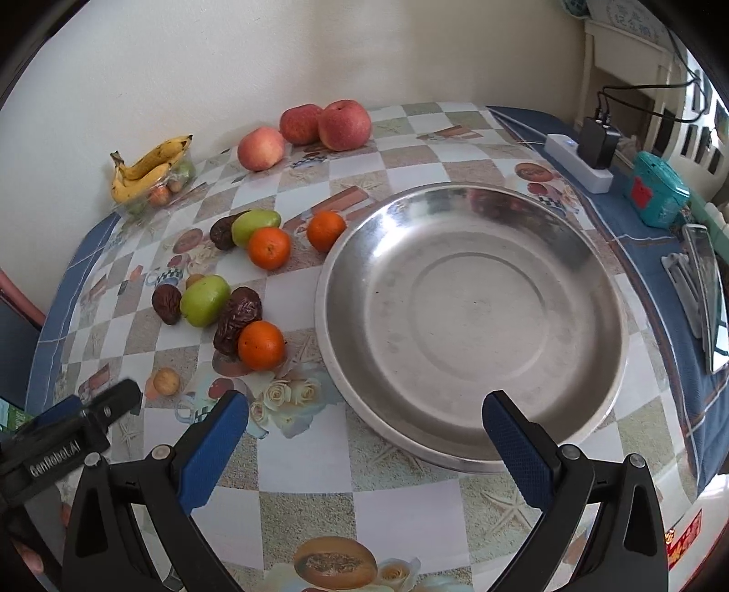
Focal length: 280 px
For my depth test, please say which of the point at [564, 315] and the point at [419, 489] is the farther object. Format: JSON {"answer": "point at [564, 315]"}
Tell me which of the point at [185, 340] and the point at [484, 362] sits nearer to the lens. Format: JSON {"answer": "point at [484, 362]"}
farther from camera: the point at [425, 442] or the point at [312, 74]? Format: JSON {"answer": "point at [312, 74]"}
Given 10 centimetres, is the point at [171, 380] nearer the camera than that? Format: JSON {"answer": false}
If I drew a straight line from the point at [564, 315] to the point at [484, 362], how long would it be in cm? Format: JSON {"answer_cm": 8.4}
